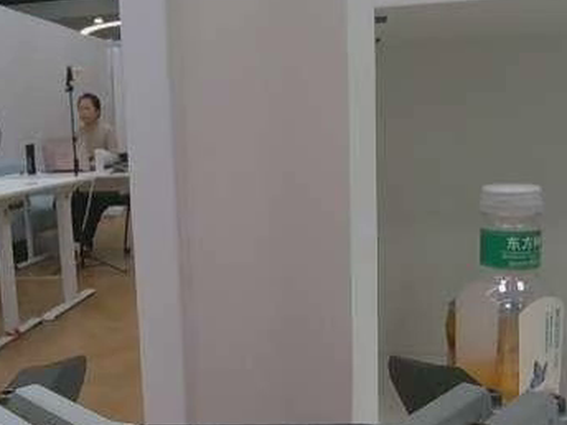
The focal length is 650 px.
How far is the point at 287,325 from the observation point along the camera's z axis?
737 millimetres

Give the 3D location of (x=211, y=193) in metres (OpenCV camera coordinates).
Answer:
(-0.082, -0.021, 0.723)

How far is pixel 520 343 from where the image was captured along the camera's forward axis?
45.9 centimetres

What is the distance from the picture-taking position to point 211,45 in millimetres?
699

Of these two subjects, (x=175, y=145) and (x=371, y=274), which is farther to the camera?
(x=175, y=145)

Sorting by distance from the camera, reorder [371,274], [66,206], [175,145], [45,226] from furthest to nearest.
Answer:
[45,226]
[66,206]
[175,145]
[371,274]

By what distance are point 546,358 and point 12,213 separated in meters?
4.797

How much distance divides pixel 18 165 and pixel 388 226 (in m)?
4.863

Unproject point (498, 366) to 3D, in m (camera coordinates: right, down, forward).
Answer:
(0.149, 0.108, 0.472)

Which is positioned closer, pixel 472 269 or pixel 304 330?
pixel 472 269

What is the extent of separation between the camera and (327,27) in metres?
0.683

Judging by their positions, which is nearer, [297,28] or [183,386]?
[297,28]

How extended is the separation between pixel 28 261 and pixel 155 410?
4.456 m

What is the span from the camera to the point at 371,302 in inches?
18.28

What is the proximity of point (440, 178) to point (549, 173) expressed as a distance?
101 mm

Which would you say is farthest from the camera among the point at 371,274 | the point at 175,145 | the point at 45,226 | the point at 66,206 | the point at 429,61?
the point at 45,226

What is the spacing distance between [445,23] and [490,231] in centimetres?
17.4

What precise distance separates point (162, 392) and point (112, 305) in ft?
10.171

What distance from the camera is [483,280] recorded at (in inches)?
19.00

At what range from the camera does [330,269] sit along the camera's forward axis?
2.362ft

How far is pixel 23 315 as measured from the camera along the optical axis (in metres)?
3.452

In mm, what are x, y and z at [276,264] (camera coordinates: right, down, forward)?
(-10, 58, 727)

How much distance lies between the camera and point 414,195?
68.3 cm
